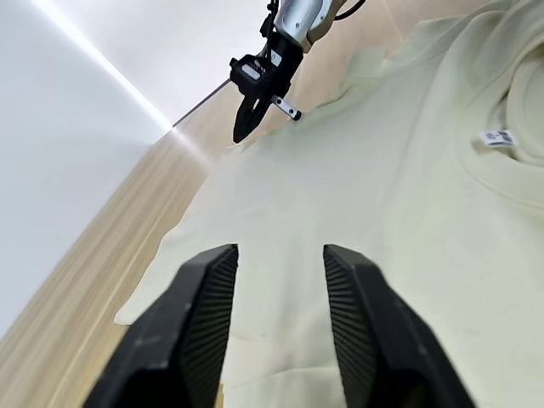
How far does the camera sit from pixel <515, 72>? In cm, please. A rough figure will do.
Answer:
17 cm
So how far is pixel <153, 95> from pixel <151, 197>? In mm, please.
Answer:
608 mm
